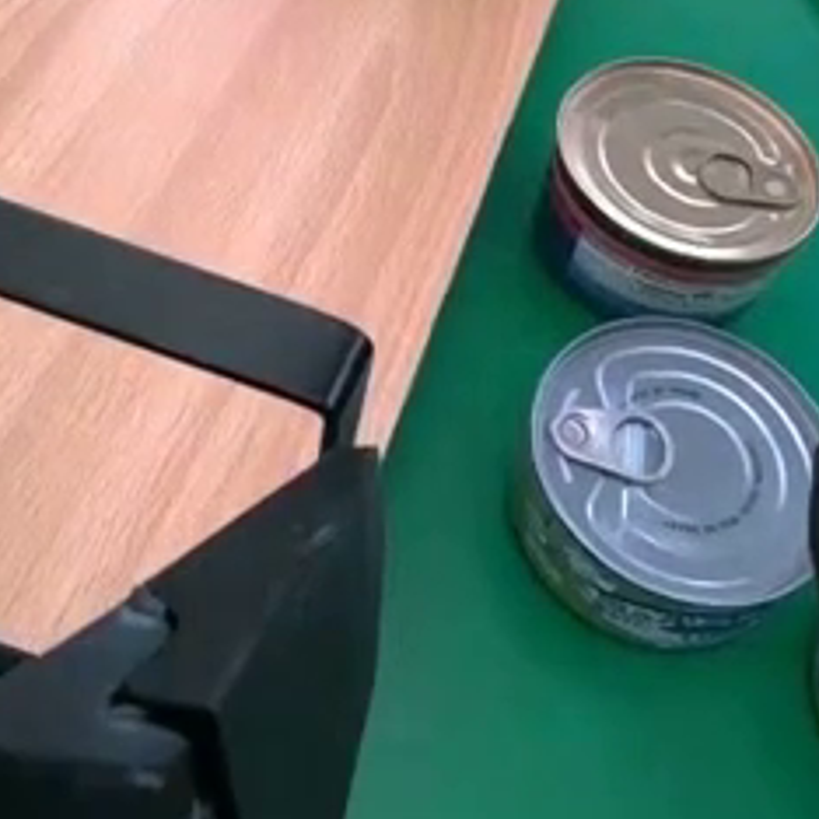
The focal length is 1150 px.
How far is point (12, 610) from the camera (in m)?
0.228
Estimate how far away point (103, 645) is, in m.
0.068
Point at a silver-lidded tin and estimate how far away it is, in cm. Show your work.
Location: (677, 425)
Endpoints: (652, 646), (685, 322)
Apparent span = √((685 - 652)² + (646 - 322)²) = 326 px
Real span ≈ 9.1 cm
Distance = focal length · real span / apparent span = 1150 · 9.1 / 326 = 32.1 cm
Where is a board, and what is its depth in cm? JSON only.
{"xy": [180, 40], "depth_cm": 33.6}
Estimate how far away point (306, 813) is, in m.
0.079
